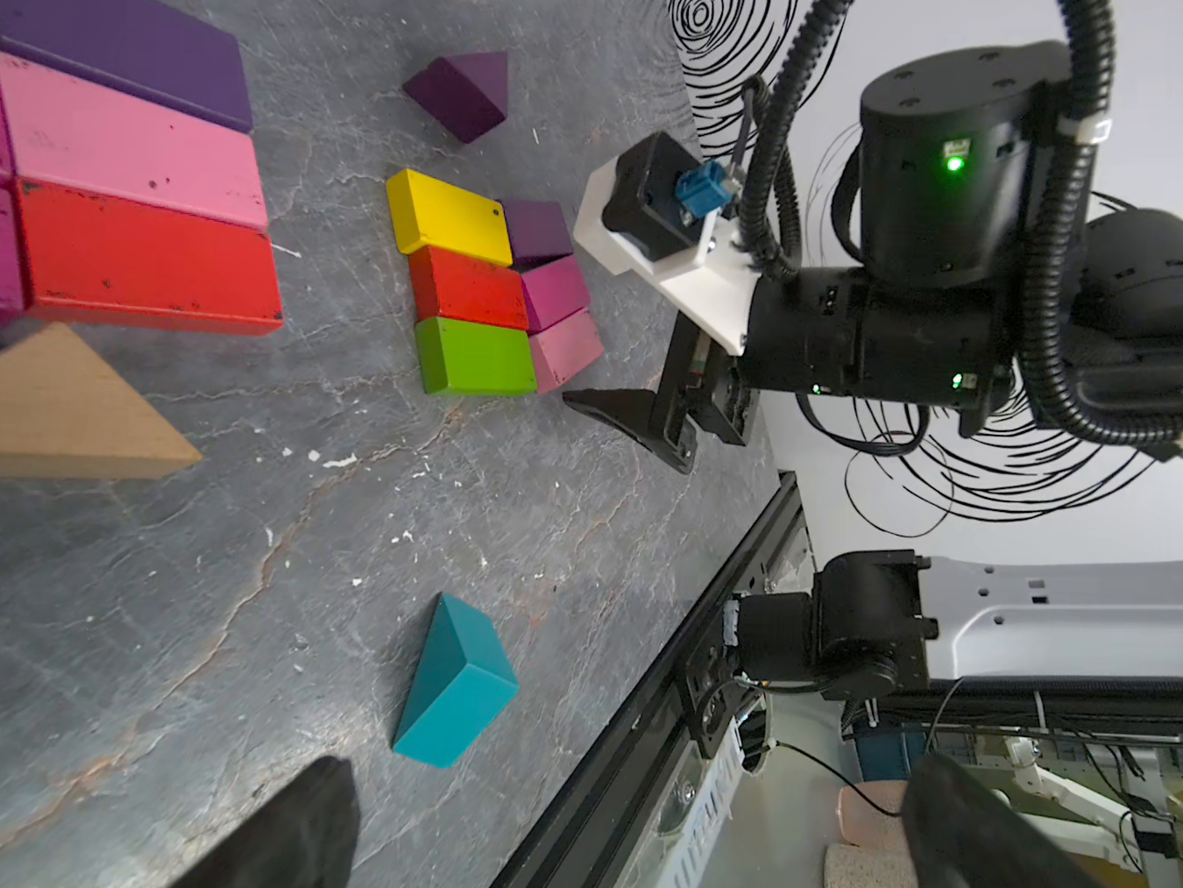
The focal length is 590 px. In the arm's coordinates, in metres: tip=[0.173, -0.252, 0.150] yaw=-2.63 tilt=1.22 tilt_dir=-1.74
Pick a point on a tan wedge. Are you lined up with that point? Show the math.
Tan wedge: pixel (28, 415)
Where the gripper would land if lowered vertically: (185, 739)
Gap right in the image ≈ -0.057 m
Gap up in the image ≈ 0.063 m
Image right, in the arm's axes = (cos(yaw), sin(yaw)) = (cos(-2.63), sin(-2.63)) = (-0.872, -0.490)
Image up, in the arm's axes = (-sin(yaw), cos(yaw)) = (0.490, -0.872)
Move = gap right × image right + gap up × image up = -0.057 × (-0.872, -0.490) + 0.063 × (0.490, -0.872) = (0.081, -0.027) m
Goal = tip + move = (0.173, -0.252) + (0.081, -0.027) = (0.254, -0.279) m
Length of the move = √(0.081² + (-0.027)²) = 0.085 m
Lined up (within 0.02 m)? 0.085 ≥ 0.02, so no
